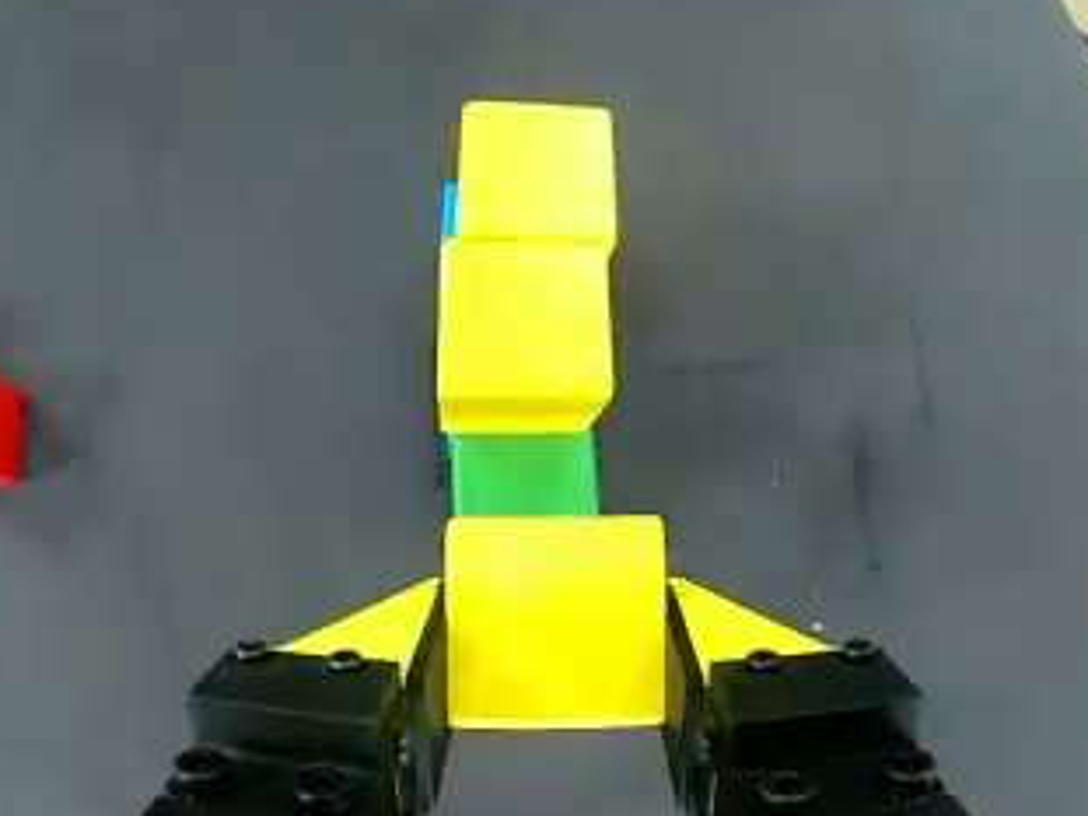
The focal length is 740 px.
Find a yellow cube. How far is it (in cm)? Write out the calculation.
Position in the image: (526, 327)
Endpoints: (524, 243), (524, 432)
Size in the image = 432 - 243 = 189 px
True size ~ 3.4 cm
Distance from the camera = focal length * true size / size in the image = 740 * 3.4 / 189 = 13.3 cm
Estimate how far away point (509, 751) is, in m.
0.180
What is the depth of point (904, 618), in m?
0.209
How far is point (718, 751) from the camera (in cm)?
7.1
